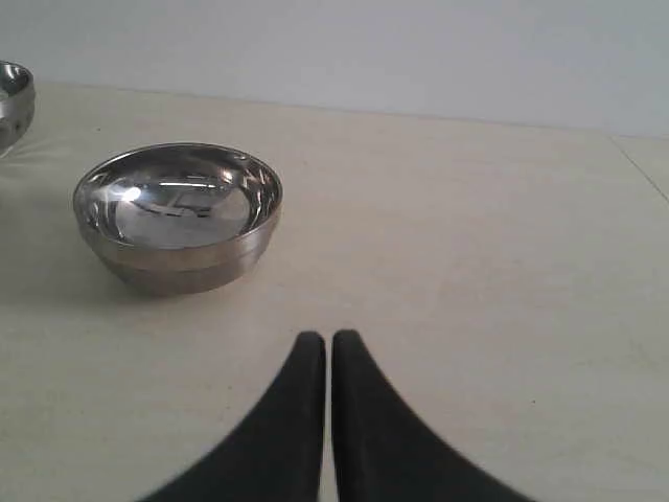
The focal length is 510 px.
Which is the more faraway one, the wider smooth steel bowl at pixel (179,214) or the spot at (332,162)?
the spot at (332,162)

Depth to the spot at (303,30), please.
0.611m

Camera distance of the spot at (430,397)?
0.310m

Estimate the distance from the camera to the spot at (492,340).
0.355m

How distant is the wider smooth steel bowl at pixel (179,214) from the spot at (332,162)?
0.186m

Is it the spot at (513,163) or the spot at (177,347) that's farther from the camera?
the spot at (513,163)

